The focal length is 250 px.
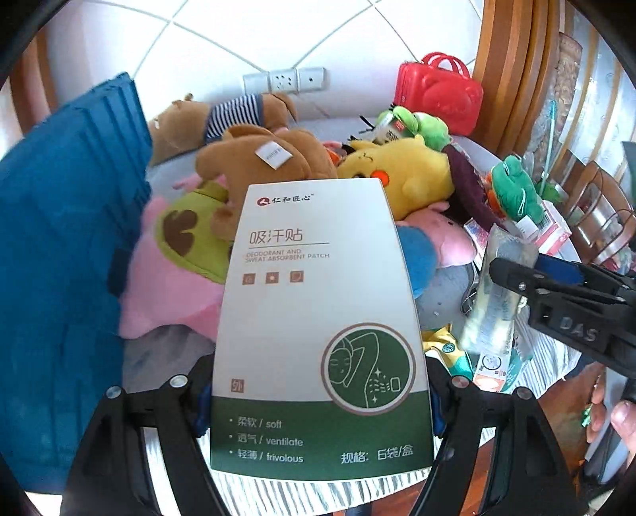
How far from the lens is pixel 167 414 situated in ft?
0.18

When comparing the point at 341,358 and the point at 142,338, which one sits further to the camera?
the point at 142,338

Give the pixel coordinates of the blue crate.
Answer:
(60, 258)

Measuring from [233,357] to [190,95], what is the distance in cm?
74.5

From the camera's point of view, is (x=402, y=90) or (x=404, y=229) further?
(x=402, y=90)

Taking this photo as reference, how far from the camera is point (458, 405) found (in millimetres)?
61

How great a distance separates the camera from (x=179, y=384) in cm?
7.0

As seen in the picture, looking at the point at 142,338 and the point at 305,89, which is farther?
the point at 305,89

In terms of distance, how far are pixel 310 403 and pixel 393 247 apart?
2.75 inches

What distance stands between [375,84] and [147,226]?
80.5 centimetres

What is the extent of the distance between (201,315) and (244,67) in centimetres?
69.5

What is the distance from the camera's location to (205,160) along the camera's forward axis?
7.08 inches

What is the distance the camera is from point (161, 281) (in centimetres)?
22.7

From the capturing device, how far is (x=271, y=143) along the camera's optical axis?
169mm

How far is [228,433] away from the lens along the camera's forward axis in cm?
6.3

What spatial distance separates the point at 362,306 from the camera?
8.6 cm

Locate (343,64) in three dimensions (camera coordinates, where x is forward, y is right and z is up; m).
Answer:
(0.574, 0.081, 0.640)

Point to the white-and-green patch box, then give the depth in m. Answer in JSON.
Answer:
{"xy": [322, 330], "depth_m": 0.082}

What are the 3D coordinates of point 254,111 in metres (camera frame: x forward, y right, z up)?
(0.518, -0.163, 0.397)
